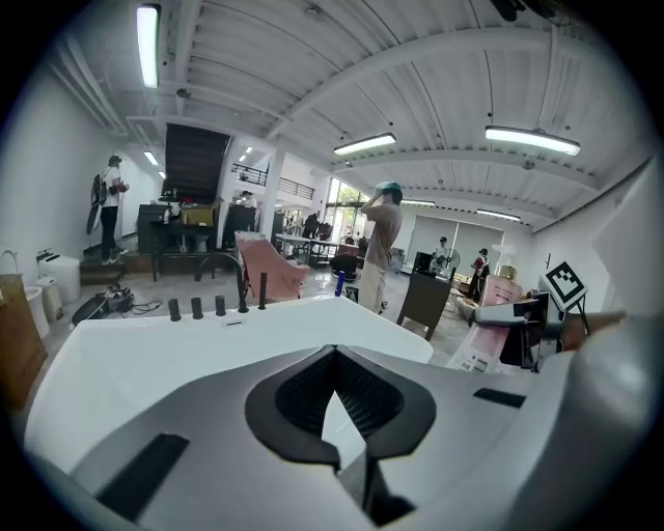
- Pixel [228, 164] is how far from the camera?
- about 8.6 feet
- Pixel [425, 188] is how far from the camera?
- about 12.8 feet
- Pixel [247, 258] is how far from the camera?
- about 4.5 feet
